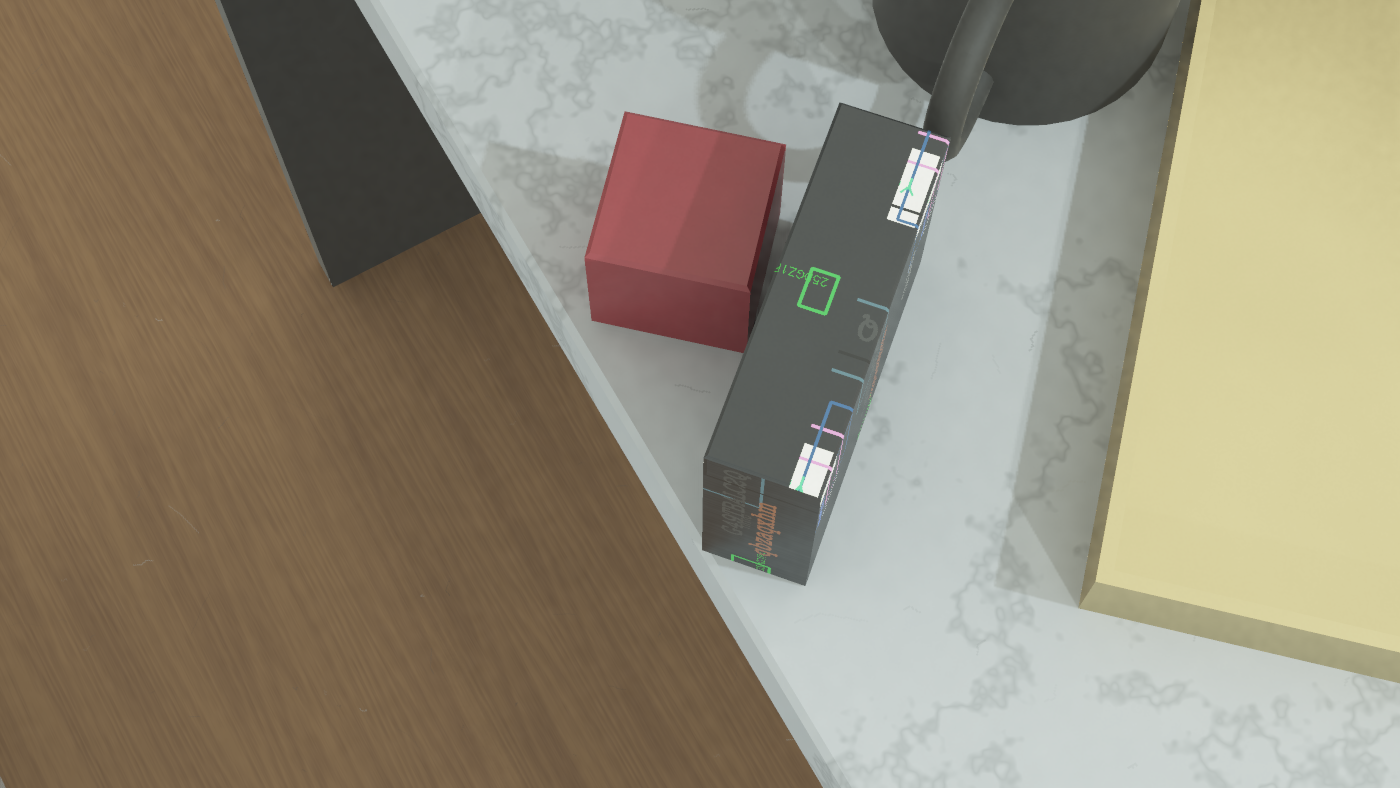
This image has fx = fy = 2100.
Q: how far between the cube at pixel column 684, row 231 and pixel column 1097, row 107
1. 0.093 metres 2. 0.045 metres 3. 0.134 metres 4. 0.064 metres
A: 3
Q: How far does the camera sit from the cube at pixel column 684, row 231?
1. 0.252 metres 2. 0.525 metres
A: 2
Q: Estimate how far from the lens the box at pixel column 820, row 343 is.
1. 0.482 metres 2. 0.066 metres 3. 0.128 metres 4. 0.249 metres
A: 1
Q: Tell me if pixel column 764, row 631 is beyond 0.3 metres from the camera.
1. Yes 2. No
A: 1
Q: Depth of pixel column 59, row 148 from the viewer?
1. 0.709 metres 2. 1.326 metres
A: 2
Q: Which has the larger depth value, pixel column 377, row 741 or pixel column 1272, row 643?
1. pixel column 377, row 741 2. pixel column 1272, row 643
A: 1
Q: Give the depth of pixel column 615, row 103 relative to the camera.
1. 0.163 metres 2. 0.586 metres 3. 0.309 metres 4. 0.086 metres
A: 2
